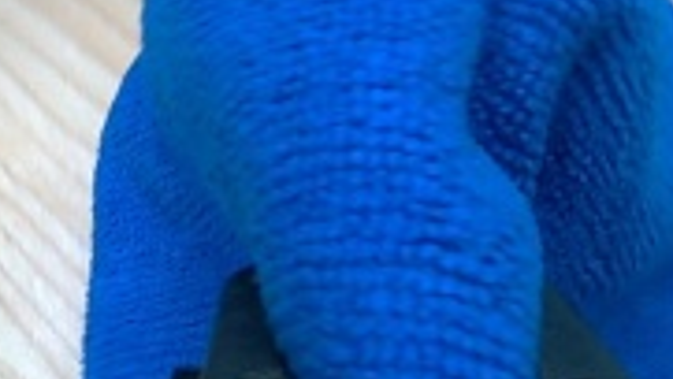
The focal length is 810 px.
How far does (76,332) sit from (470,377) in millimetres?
101

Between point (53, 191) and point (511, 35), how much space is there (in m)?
0.114

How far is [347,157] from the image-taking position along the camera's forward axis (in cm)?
8.1

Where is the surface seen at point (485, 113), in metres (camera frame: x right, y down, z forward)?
(0.017, -0.009, 0.098)

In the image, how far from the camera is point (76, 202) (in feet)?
0.564

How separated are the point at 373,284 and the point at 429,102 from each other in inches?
0.82

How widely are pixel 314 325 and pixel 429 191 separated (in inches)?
0.68

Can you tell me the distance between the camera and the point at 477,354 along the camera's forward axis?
7.3 cm

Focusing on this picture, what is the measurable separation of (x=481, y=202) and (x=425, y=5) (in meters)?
0.023

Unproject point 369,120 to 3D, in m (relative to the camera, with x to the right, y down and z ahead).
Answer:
(0.003, -0.007, 0.083)

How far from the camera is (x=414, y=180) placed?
0.262ft

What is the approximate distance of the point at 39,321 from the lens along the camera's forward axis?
0.153 metres

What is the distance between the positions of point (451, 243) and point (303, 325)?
16 mm

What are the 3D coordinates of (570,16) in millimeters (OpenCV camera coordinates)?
(27, -19, 95)

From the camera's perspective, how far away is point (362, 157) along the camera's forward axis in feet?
0.266

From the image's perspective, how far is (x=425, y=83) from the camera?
3.39 inches

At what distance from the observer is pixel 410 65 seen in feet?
0.284

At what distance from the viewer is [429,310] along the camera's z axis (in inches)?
2.92
